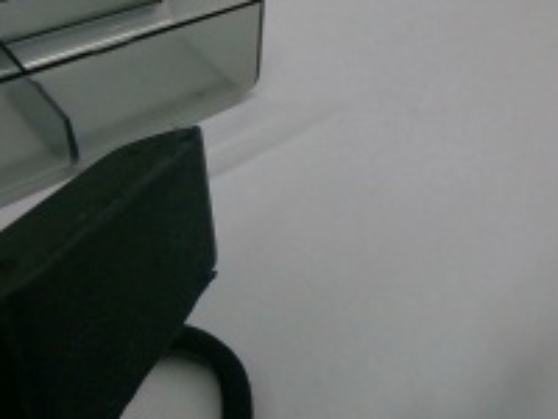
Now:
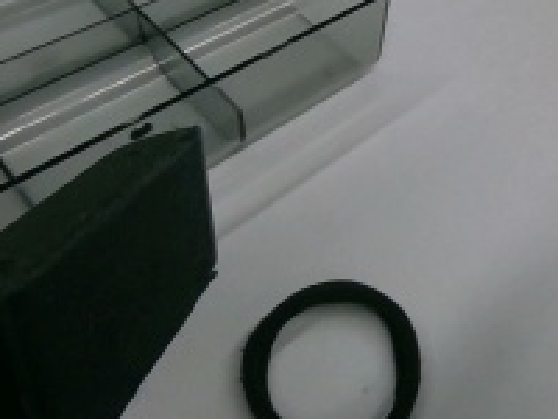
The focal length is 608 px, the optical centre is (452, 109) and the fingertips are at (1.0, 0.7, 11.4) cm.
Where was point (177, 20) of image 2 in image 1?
[25, 33]
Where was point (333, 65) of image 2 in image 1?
[207, 88]
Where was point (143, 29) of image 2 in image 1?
out of view
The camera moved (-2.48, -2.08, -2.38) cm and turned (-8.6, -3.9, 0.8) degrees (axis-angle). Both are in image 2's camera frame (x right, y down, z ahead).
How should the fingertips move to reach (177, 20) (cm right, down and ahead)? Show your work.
Match in image 1: (25, 33)
Lens distortion: small
Without the rotation = (25, 33) rotated by (8.6, 3.9, -0.8) degrees = (71, -51)
Shift in x = 71 - 177 = -106 px
Pixels from centre = 71 - 452 = -381 px
Depth = (focal length * move right - pixels from centre * move ahead) / shift = (608 * (-2.48) - (-381) * (-2.38)) / (-106) = (-1507.84 - 906.78) / (-106) = -2414.62 / (-106) = 22.8 cm
Right of the camera = (x - centre x) * depth / focal length = (177 - 452) * 22.8 / 608 = -10.3 cm
Down from the camera = (y - centre y) * depth / focal length = (20 - 109) * 22.8 / 608 = -3.3 cm
From the fingertips = (right, down, depth) - fingertips = (-10.3, -3.3, 22.8) - (1.0, 0.7, 11.4) = (-11.3, -4.0, 11.4) cm
Would closing now pinch that exact spot? no
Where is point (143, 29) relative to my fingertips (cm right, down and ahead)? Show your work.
Match in image 1: out of view, so can't triangulate
Estimated depth ~ 21.2 cm
Right of the camera = (x - centre x) * depth / focal length = (143 - 452) * 21.2 / 608 = -10.8 cm
Down from the camera = (y - centre y) * depth / focal length = (29 - 109) * 21.2 / 608 = -2.8 cm
From the fingertips = (right, down, depth) - fingertips = (-10.8, -2.8, 21.2) - (1.0, 0.7, 11.4) = (-11.8, -3.5, 9.8) cm
Would closing now pinch that exact spot? no
